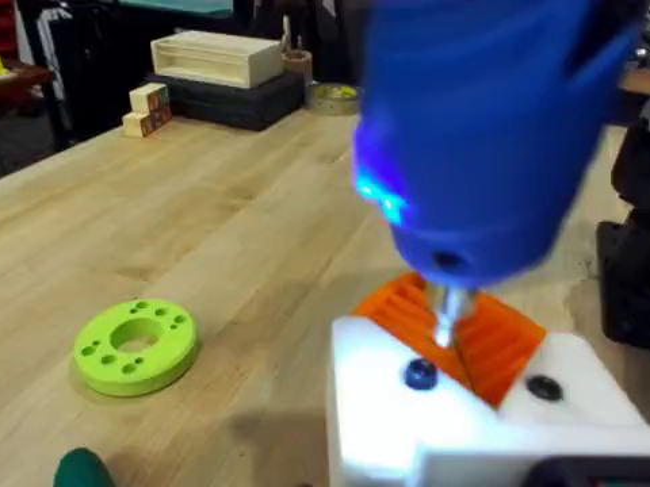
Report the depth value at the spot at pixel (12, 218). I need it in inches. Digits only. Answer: 21.1
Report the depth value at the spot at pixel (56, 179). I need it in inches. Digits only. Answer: 24.4
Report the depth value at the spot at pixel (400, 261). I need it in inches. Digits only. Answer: 19.6
